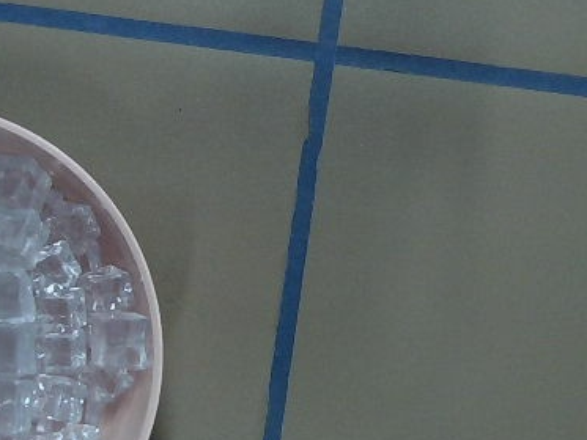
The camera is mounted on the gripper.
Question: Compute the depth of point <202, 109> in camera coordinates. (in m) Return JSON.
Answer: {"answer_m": 0.383}

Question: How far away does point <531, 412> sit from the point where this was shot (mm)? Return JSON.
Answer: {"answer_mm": 386}

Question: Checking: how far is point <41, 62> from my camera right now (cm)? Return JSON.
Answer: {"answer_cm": 37.9}

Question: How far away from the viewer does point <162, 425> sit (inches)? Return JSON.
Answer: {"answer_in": 14.7}

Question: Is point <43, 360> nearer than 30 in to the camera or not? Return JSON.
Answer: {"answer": true}

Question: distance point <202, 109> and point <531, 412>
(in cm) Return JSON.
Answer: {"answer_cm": 23.4}

